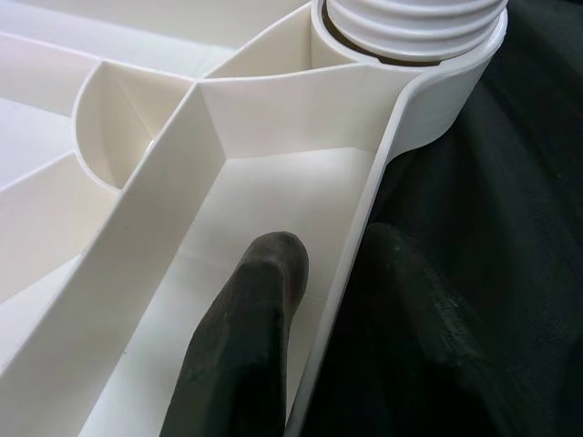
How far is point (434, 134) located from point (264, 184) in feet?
0.221

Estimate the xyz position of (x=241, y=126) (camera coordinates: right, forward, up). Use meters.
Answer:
(-0.021, 0.147, 0.036)

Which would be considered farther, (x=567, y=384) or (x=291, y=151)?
(x=291, y=151)

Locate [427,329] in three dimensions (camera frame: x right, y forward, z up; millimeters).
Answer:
(22, 60, -18)

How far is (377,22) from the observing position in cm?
10.3

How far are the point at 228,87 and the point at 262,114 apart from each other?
16 mm

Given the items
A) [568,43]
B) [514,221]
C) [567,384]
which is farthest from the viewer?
[568,43]

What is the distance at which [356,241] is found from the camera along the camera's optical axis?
8.2 centimetres

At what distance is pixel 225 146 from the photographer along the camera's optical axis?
15.7 centimetres

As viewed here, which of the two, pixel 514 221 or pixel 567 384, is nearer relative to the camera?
pixel 567 384

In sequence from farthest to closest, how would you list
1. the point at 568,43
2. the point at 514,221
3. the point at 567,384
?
the point at 568,43, the point at 514,221, the point at 567,384

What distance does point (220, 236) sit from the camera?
13.9 cm

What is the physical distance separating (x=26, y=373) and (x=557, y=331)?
0.142 m

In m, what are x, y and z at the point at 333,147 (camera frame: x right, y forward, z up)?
(0.016, 0.150, 0.029)

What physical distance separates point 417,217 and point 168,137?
90 millimetres

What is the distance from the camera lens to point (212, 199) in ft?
0.492

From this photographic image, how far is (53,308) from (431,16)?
0.406ft

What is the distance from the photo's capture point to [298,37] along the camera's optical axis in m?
0.146

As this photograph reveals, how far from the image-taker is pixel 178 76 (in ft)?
0.451

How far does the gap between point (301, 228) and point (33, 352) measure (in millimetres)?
85

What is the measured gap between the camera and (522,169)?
0.137 meters

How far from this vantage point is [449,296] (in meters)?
0.064
